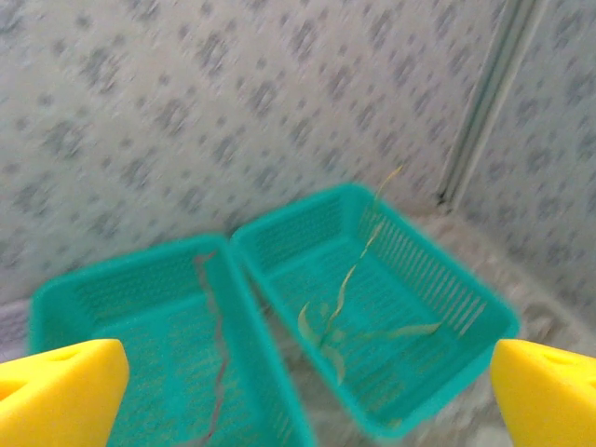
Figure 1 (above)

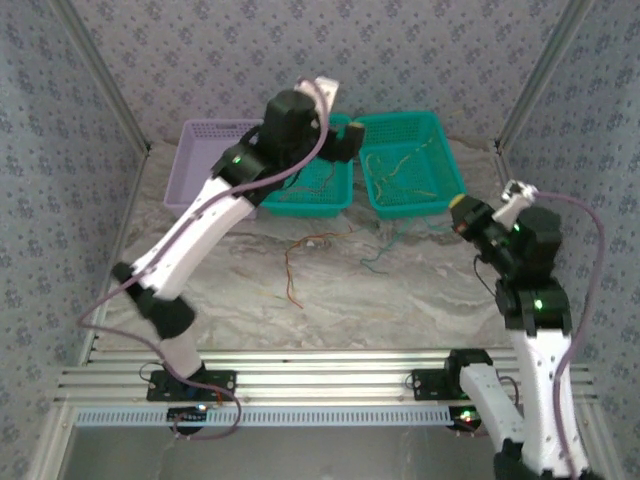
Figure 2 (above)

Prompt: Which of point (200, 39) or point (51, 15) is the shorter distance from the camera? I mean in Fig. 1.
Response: Point (51, 15)

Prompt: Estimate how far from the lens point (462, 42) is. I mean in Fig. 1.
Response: 57.0 centimeters

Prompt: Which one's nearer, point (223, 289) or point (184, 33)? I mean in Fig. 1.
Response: Point (184, 33)

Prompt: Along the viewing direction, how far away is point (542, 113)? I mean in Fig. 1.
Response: 59.8 centimeters

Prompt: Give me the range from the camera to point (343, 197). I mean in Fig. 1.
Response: 64.9 centimeters

